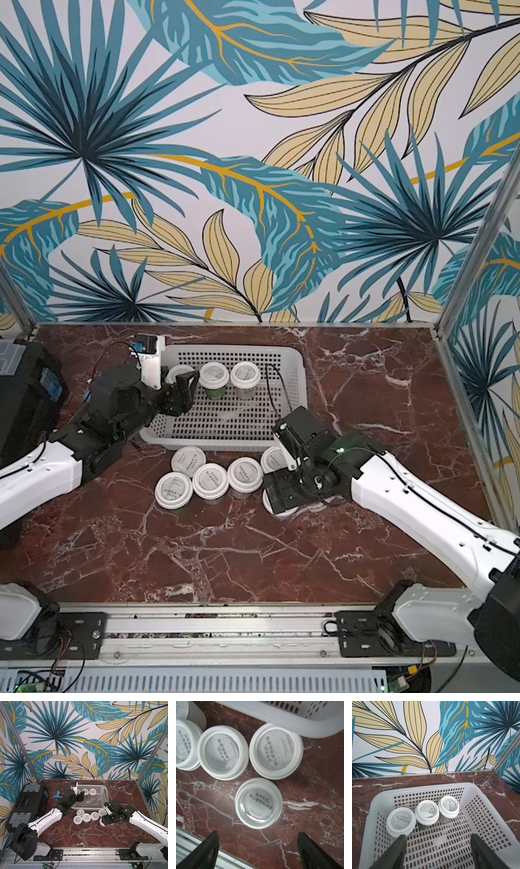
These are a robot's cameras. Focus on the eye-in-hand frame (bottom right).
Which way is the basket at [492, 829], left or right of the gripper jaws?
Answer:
Right, that's it.
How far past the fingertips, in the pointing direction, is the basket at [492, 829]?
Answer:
The basket at [492, 829]: 14 centimeters.
